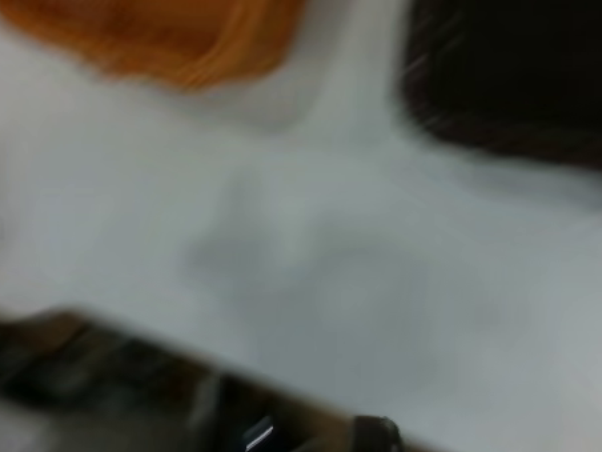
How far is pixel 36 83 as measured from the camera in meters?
0.62

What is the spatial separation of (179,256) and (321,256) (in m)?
0.10

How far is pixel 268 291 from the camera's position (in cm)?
49.5

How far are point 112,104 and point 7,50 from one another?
12.3 centimetres

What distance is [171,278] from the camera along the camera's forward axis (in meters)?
0.53

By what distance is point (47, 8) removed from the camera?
55.8 cm

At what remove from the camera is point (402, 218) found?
0.46 m

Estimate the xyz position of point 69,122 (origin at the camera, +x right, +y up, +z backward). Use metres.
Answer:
(-0.169, 0.076, -0.596)

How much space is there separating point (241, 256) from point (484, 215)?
154mm

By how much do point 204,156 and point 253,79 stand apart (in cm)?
6.0

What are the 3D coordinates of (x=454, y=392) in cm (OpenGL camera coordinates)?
(8.2, -8.9, -43.0)

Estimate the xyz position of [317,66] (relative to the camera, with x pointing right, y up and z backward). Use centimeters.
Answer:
(1.0, 9.9, -50.7)

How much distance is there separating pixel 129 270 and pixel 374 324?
18.3cm

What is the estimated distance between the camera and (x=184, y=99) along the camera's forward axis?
551 millimetres

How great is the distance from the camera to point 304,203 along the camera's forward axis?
494 mm

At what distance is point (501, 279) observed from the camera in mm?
430

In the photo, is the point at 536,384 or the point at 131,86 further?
the point at 131,86

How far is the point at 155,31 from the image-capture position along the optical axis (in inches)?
22.09

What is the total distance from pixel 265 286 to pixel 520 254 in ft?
0.51

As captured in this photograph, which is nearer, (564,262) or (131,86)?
(564,262)

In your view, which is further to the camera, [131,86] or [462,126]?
[131,86]
